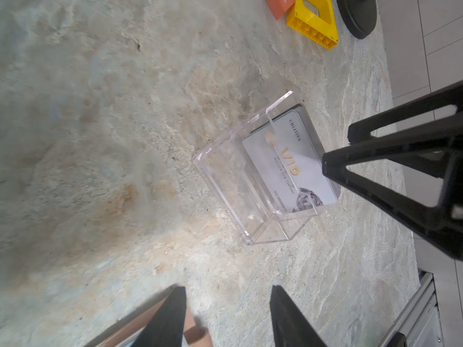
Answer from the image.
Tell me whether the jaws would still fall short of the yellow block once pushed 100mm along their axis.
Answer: Yes.
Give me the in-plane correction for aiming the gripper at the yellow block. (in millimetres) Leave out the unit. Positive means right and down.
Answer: [122, -146]
